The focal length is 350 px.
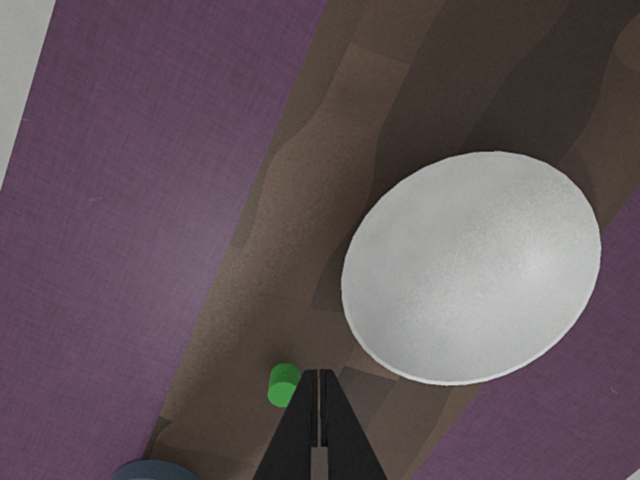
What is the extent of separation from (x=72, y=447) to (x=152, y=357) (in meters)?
0.13

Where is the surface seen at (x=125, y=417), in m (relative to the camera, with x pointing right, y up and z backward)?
(-0.166, -0.152, -0.302)

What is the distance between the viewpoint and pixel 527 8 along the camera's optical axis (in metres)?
0.20

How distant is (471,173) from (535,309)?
116 mm

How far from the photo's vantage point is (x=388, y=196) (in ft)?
0.67

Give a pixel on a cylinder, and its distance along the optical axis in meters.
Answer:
(283,384), 0.267 meters

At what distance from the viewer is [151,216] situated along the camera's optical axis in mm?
240

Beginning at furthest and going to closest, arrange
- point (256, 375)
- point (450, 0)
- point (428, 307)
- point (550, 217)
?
point (256, 375), point (428, 307), point (550, 217), point (450, 0)

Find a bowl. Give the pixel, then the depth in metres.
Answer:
[471,268], 0.256 metres

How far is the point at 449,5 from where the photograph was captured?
201 mm

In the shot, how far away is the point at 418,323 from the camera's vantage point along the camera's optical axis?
0.27 m

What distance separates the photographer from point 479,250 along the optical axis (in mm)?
251

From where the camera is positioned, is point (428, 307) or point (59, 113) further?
point (428, 307)

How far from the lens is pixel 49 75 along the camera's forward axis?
8.22 inches

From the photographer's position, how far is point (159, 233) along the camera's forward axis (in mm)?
245

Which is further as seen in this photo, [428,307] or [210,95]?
[428,307]

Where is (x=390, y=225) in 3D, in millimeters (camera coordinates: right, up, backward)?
(47, 10, -235)

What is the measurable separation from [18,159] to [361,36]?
8.95 inches

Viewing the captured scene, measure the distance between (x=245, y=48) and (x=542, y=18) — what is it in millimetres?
174
